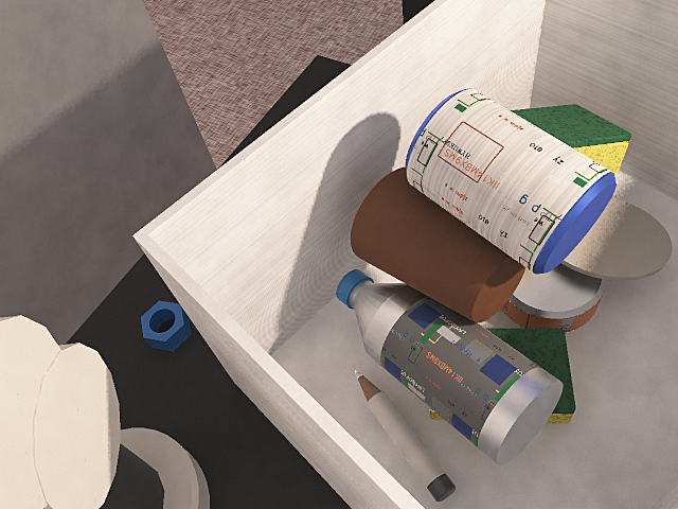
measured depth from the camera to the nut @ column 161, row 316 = 22.9 inches
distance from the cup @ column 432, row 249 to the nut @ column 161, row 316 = 11.1 inches
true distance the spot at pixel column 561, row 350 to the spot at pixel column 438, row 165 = 7.6 inches
